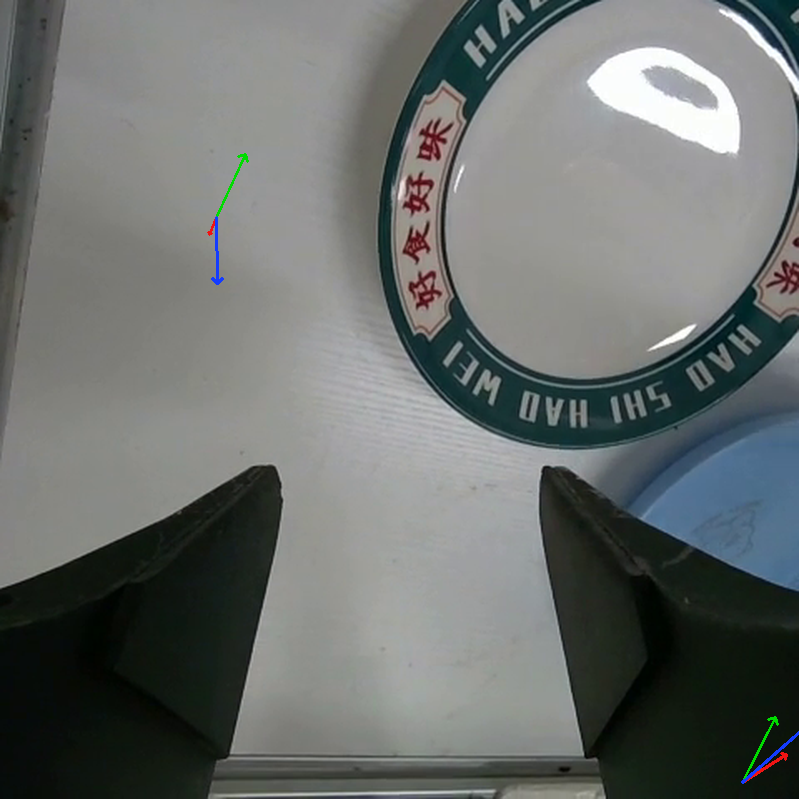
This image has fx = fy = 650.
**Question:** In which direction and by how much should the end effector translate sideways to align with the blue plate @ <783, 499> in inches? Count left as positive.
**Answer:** -8.1

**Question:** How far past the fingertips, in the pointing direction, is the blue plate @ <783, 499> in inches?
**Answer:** 4.3

